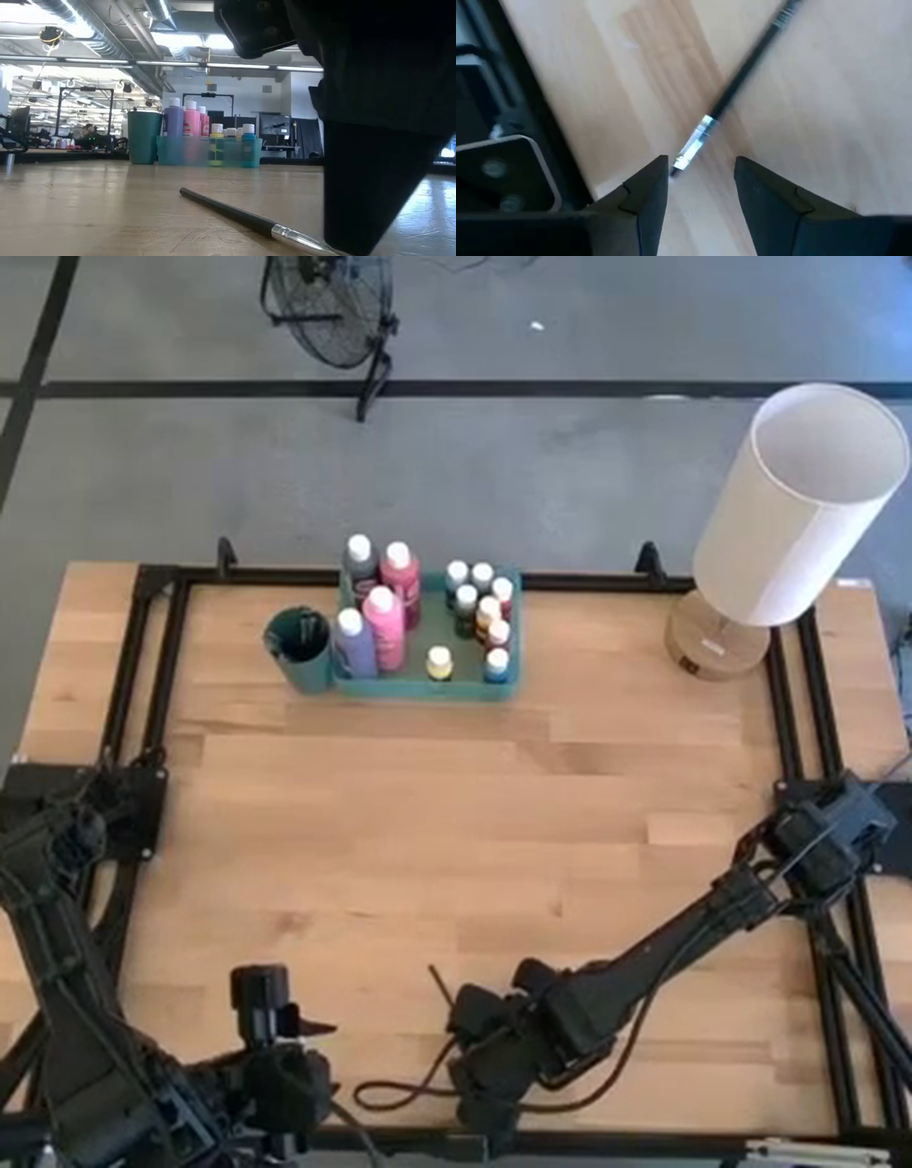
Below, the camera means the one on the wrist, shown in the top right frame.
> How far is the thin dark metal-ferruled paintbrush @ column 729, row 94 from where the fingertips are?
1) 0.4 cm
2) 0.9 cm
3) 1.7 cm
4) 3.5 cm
4
